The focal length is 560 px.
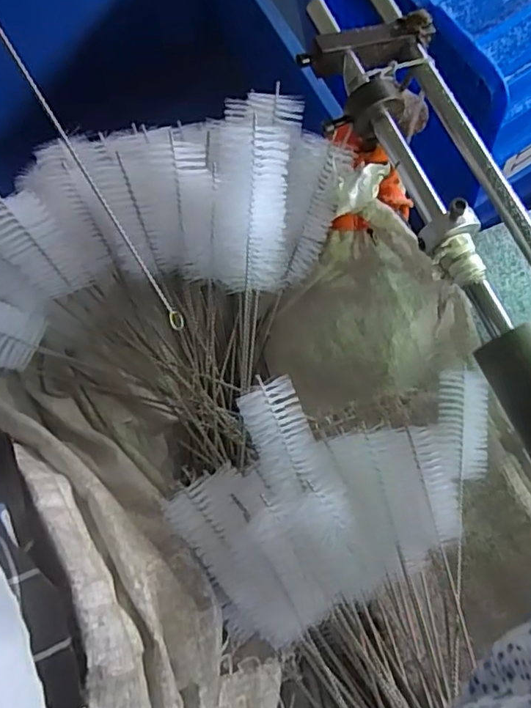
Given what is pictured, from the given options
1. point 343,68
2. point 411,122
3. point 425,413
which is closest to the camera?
point 343,68

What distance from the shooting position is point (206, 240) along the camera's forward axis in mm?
376

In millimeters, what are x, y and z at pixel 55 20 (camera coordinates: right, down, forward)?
(-287, -466, 788)

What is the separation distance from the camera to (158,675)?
33.2cm

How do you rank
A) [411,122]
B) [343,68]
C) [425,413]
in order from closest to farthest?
1. [343,68]
2. [425,413]
3. [411,122]

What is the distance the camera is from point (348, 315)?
0.433 meters

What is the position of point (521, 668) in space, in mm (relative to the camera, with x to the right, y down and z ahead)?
(113, 137, 246)

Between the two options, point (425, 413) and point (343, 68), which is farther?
point (425, 413)

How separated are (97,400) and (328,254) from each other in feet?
0.689

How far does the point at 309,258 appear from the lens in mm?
436

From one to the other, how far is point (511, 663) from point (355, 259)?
11.49 inches

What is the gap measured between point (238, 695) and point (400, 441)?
19.4 cm

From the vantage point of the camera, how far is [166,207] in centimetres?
38.3

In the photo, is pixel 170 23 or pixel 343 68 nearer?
pixel 343 68

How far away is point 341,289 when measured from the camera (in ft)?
1.451

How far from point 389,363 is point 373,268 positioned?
0.246 ft

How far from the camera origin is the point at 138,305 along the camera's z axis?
1.533ft

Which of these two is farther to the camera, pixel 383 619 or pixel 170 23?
pixel 170 23

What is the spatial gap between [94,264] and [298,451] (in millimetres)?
203

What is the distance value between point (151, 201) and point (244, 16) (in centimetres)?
59.9

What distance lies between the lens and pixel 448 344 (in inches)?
16.92

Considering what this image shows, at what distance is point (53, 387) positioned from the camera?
0.455 m

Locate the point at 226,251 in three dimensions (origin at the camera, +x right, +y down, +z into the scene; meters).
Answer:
(-0.024, -0.069, 0.374)
